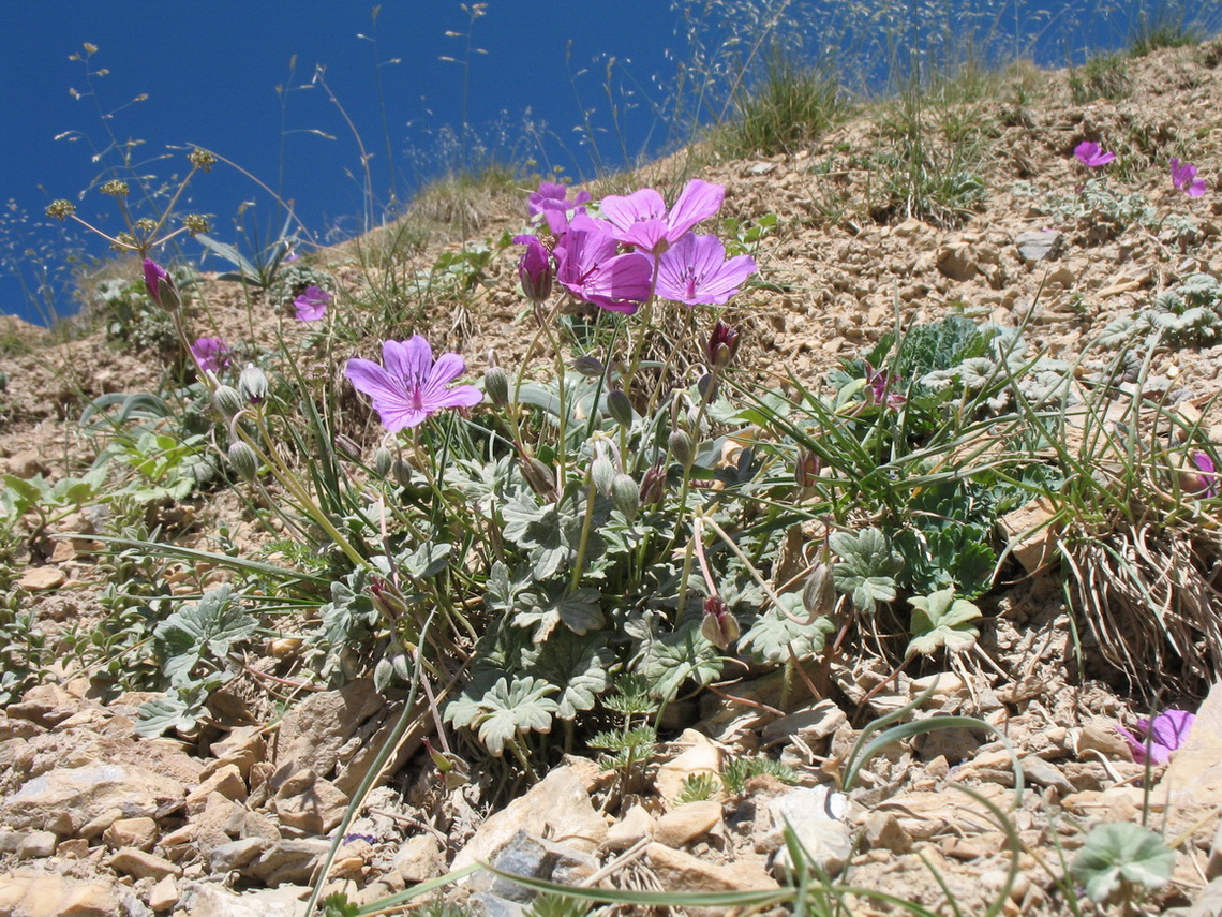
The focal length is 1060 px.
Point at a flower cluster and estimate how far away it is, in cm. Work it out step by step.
Pixel: (630, 250)
Edges: (513, 240), (753, 262)
Size in the image = √((753 − 513)² + (262 − 240)²) = 241 px
Actual size ≈ 6.2 cm
Depth = focal length × actual size ÷ size in the image = 1060 × 6.2 ÷ 241 = 27.3 cm
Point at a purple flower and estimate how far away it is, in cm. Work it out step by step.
Pixel: (411, 383)
Edges: (343, 373), (479, 390)
Size in the image = √((479 − 343)² + (390 − 373)²) = 137 px
Actual size ≈ 3.5 cm
Depth = focal length × actual size ÷ size in the image = 1060 × 3.5 ÷ 137 = 27.1 cm
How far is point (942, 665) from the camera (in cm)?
29.6
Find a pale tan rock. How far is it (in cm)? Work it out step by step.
Pixel: (540, 819)
Edges: (455, 857), (591, 803)
Size in the image = √((591 − 455)² + (857 − 803)²) = 146 px
Actual size ≈ 3.4 cm
Depth = focal length × actual size ÷ size in the image = 1060 × 3.4 ÷ 146 = 24.7 cm
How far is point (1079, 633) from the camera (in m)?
0.292
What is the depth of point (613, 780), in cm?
26.9
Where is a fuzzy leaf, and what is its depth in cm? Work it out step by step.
Pixel: (200, 632)
Edges: (162, 661), (240, 605)
Size in the image = √((240 − 162)² + (661 − 605)²) = 96 px
Actual size ≈ 2.9 cm
Depth = focal length × actual size ÷ size in the image = 1060 × 2.9 ÷ 96 = 32.0 cm
